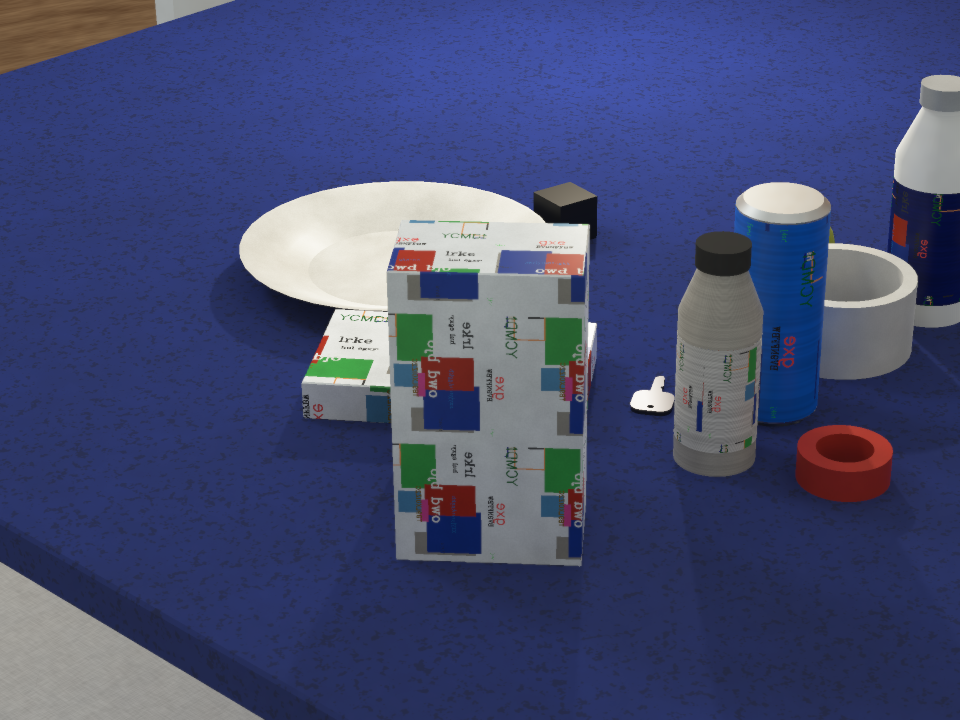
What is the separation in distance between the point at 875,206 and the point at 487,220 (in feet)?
0.92

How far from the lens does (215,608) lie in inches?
42.24

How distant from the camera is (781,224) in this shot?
1169mm

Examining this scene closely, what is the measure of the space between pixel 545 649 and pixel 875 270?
41.3 centimetres

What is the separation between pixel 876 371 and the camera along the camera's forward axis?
4.214 ft

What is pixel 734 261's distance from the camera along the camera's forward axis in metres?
1.13

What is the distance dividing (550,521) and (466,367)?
97 millimetres

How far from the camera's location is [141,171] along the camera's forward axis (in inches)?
62.50

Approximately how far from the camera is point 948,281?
132.9cm

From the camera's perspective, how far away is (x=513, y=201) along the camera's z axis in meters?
1.47

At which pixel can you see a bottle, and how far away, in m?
(718, 360), 1.149 m

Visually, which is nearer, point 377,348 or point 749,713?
point 749,713

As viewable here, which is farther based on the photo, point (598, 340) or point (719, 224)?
point (719, 224)

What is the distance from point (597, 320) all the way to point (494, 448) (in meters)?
0.30

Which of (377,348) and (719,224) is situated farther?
(719,224)

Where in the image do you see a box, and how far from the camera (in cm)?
(489,390), 105.9 cm

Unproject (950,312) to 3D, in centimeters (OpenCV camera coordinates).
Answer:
(29.6, -3.0, 134.1)

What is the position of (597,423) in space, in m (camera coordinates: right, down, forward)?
(0.068, 0.037, 1.238)

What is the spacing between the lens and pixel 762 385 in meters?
1.22
